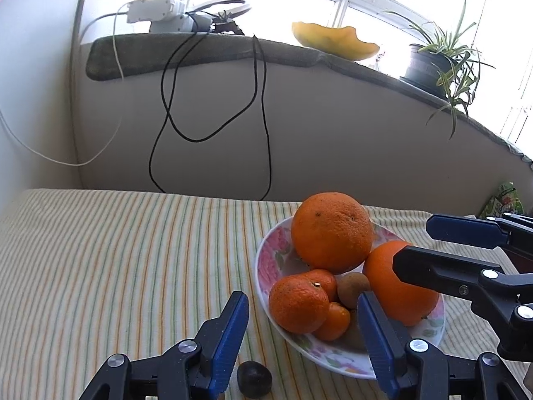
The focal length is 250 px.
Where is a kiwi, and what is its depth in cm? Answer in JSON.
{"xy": [353, 284], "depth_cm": 17.7}
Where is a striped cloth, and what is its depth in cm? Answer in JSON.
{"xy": [162, 272], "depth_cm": 19.3}
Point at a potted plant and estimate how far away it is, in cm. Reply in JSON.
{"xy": [444, 66], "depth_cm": 38.6}
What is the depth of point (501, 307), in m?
0.071
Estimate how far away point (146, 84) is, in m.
0.312
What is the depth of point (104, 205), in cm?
22.6
